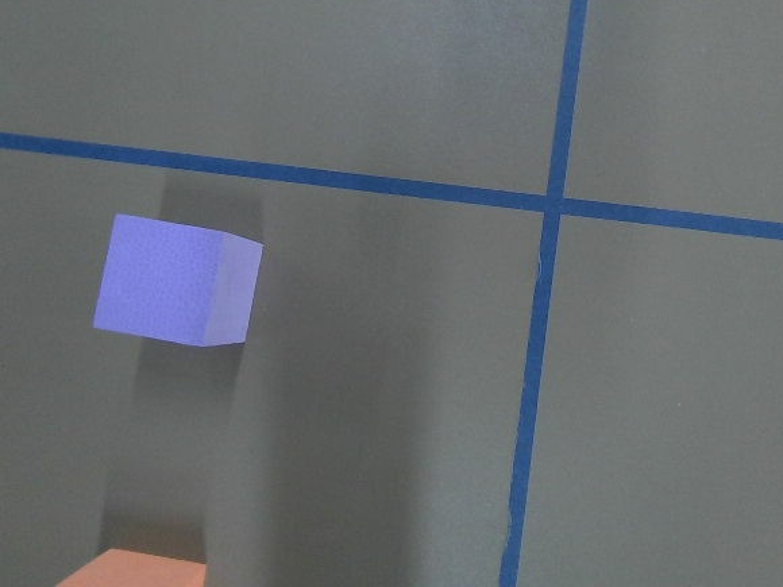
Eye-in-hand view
Before I do anything, I need to know how wide the purple block at (176, 280) is. Use inches. 3.2
